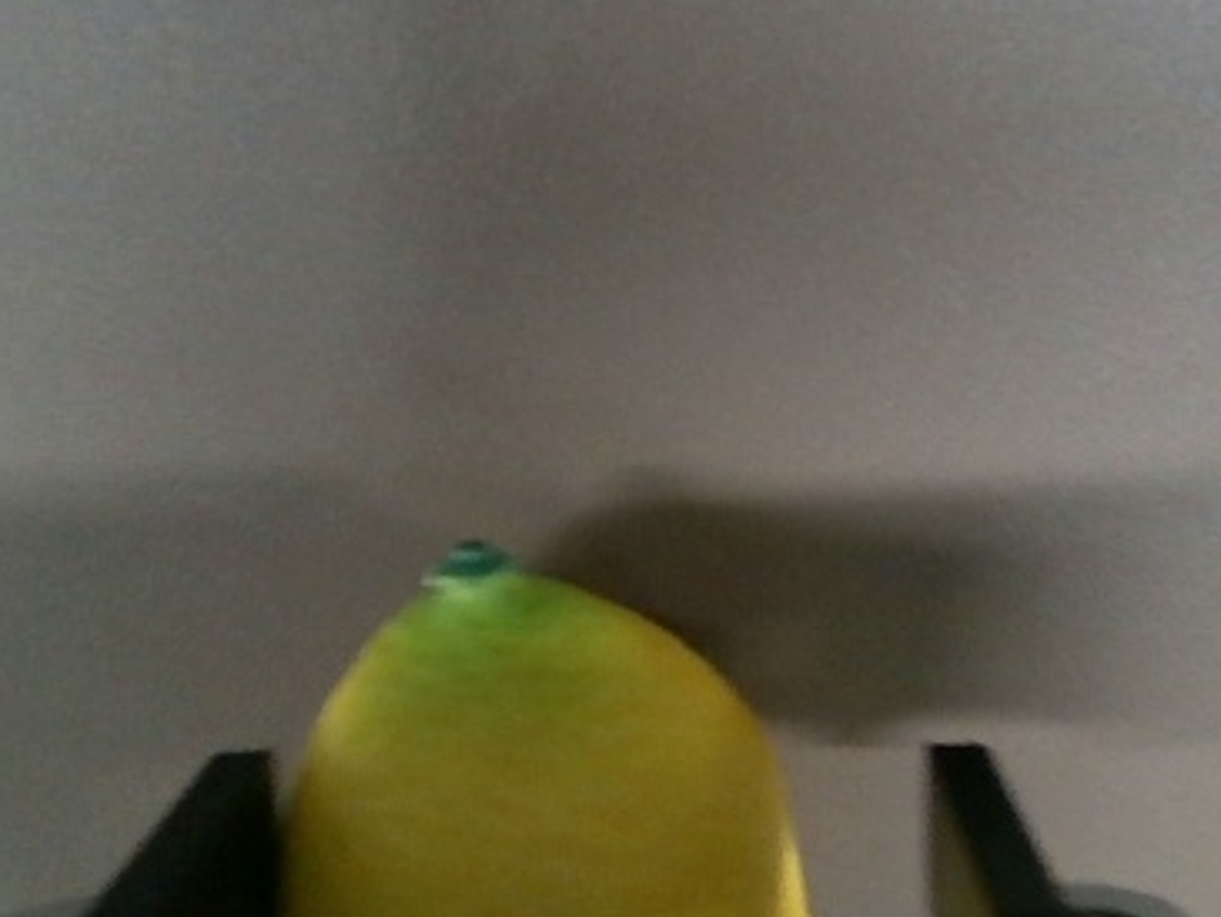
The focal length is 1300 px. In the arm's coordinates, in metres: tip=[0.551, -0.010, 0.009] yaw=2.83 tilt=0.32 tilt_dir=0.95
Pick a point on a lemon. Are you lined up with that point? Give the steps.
Lemon: pixel (543, 908)
Going straight down, the gripper lands at: (605, 781)
Offset right in the image ≈ -0.001 m
Offset up in the image ≈ 0.014 m (measured parallel to the ground, though from here the point appears below the landing spot)
Image right, in the arm's axes = (cos(yaw), sin(yaw)) = (cos(2.83), sin(2.83)) = (-0.952, 0.307)
Image up, in the arm's axes = (-sin(yaw), cos(yaw)) = (-0.307, -0.952)
Move = offset right · image right + offset up · image up = -0.001 · (-0.952, 0.307) + 0.014 · (-0.307, -0.952) = (-0.003, -0.014) m
Goal = tip + move = (0.551, -0.010) + (-0.003, -0.014) = (0.548, -0.024) m
Length of the move = √((-0.003)² + (-0.014)²) = 0.014 m
Lined up (within 0.02 m)? 0.014 < 0.02, so yes
